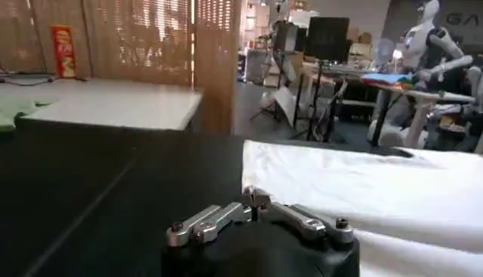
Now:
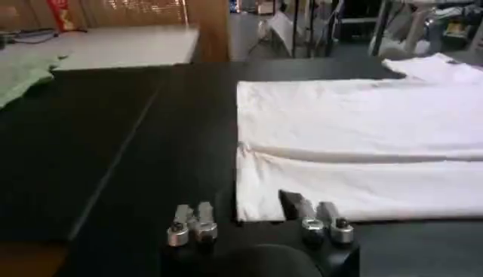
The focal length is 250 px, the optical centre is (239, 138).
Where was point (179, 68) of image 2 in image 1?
[171, 133]
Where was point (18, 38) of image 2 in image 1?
[9, 78]
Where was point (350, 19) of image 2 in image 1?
[350, 101]
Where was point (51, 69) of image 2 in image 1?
[19, 117]
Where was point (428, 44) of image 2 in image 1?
[427, 133]
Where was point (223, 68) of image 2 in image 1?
[221, 142]
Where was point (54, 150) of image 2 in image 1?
out of view
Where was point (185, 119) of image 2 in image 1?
[156, 214]
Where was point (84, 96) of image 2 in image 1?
[36, 158]
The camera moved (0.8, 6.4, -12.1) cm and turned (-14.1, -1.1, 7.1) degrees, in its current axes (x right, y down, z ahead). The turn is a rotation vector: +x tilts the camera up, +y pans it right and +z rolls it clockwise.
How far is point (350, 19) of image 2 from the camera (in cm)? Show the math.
Match in image 1: (350, 101)
Lens distortion: small
Corrected for the turn = (350, 101) rotated by (14.1, 1.1, -7.1) degrees = (355, 18)
Parallax in x = 355 - 350 = 5 px, too small to triangulate
Depth by eye ≈ 394.6 cm
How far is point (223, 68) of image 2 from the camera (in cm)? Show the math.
Match in image 1: (221, 142)
Lens distortion: small
Corrected for the turn = (221, 142) rotated by (14.1, 1.1, -7.1) degrees = (222, 82)
Parallax in y = 82 - 68 = 14 px
Pixels from centre = 82 - 138 = -56 px
Depth = (focal length × move down - pixels from centre × move ahead) / parallax = (250 × 6.4 - (-56) × (-12.1)) / 14 = (1600 - 677.6) / 14 = 922.4 / 14 = 65.9 cm
